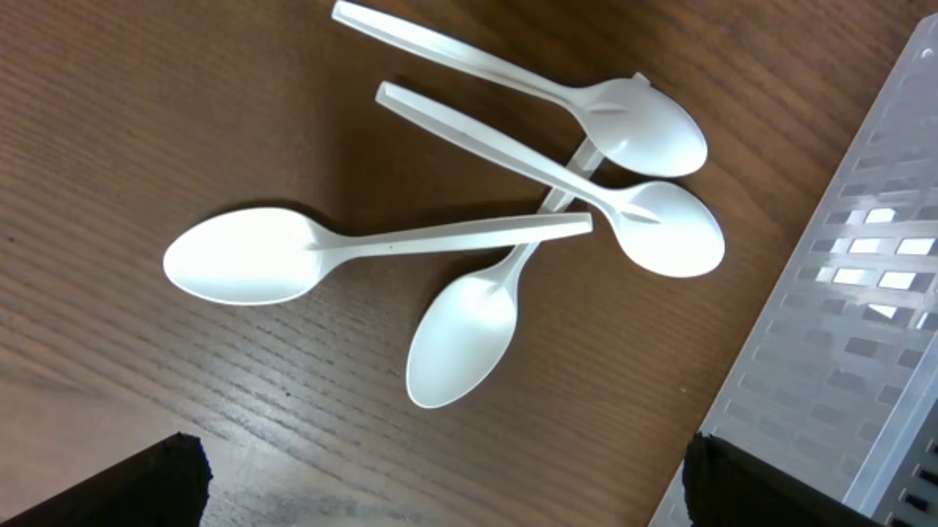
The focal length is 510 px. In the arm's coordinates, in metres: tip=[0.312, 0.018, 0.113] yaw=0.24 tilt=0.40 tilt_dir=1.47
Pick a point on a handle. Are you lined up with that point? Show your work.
Handle: at (501, 232)
Going straight down, the gripper lands at: (395, 338)
Error right in the picture: about 0.042 m
Error up in the picture: about 0.045 m
Picture right, in the arm's axes = (cos(yaw), sin(yaw)) = (cos(0.24), sin(0.24)) = (0.971, 0.238)
Picture up, in the arm's axes = (-sin(yaw), cos(yaw)) = (-0.238, 0.971)
Move = error right * picture right + error up * picture up = 0.042 * (0.971, 0.238) + 0.045 * (-0.238, 0.971) = (0.030, 0.054) m
Goal = tip + move = (0.312, 0.018) + (0.030, 0.054) = (0.342, 0.072) m
Length of the move = sqrt(0.030^2 + 0.054^2) = 0.062 m
Lined up (within 0.02 m)? 0.062 >= 0.02, so no
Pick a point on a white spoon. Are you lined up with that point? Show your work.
White spoon: at (253, 258)
Going straight down, the gripper lands at: (395, 338)
Error right in the picture: about -0.055 m
Error up in the picture: about 0.034 m
Picture right, in the arm's axes = (cos(yaw), sin(yaw)) = (cos(0.24), sin(0.24)) = (0.971, 0.238)
Picture up, in the arm's axes = (-sin(yaw), cos(yaw)) = (-0.238, 0.971)
Move = error right * picture right + error up * picture up = -0.055 * (0.971, 0.238) + 0.034 * (-0.238, 0.971) = (-0.061, 0.020) m
Goal = tip + move = (0.312, 0.018) + (-0.061, 0.020) = (0.251, 0.038) m
Length of the move = sqrt((-0.061)^2 + 0.020^2) = 0.064 m
Lined up (within 0.02 m)? 0.064 >= 0.02, so no
